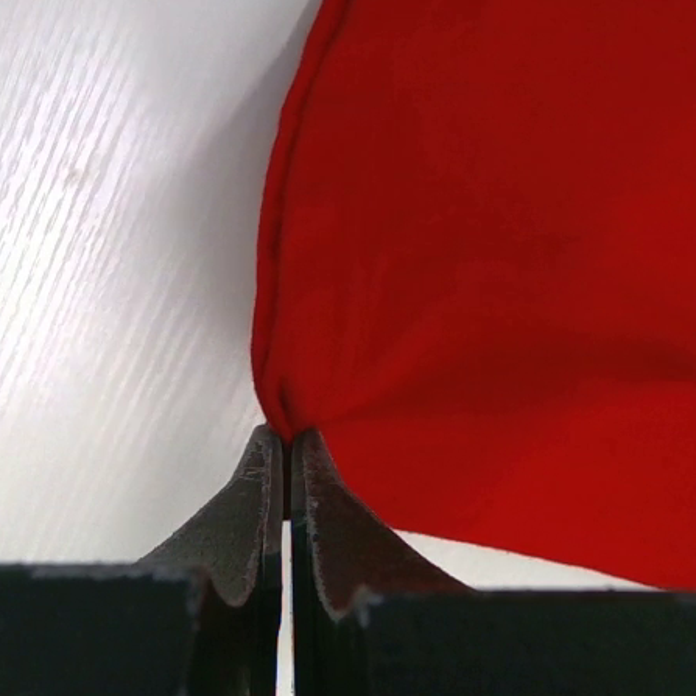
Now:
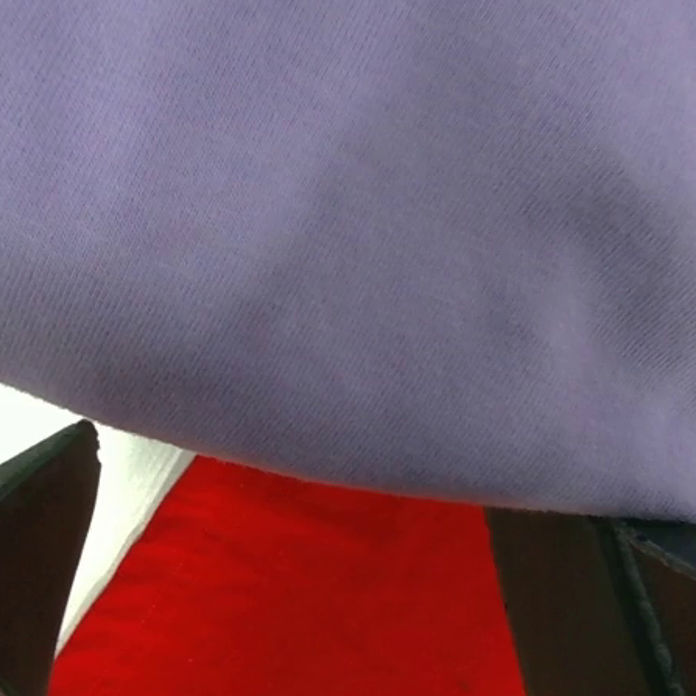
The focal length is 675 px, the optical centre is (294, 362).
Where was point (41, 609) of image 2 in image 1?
on the gripper
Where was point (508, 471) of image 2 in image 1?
moved
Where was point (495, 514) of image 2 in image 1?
on the gripper
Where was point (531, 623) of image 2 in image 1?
on the gripper
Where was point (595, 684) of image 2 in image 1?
on the gripper
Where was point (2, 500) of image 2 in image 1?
on the gripper
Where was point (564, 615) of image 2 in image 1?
on the gripper
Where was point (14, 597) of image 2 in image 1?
on the gripper
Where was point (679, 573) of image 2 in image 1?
on the gripper
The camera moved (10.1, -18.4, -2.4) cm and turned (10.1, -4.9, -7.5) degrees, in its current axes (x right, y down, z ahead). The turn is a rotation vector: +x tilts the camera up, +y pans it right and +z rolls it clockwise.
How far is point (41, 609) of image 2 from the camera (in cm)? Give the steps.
In image 1: it moves with the camera, so can't triangulate
Estimated depth ≈ 11.4 cm
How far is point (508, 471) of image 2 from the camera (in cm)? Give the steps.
In image 1: it moved, so can't triangulate
Estimated depth ≈ 10.3 cm
